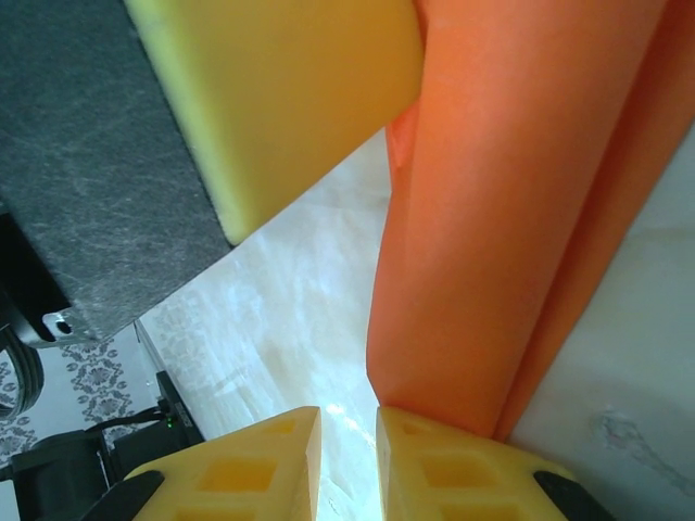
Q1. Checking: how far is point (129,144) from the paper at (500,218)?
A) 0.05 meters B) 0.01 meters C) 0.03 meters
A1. A

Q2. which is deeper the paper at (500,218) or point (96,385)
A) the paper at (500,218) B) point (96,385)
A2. B

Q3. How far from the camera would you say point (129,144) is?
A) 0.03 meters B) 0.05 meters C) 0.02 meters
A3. B

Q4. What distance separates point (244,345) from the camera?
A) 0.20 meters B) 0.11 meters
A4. A

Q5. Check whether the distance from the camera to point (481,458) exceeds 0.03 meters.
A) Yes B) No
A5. A

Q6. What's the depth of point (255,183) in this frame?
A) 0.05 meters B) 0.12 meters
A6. A

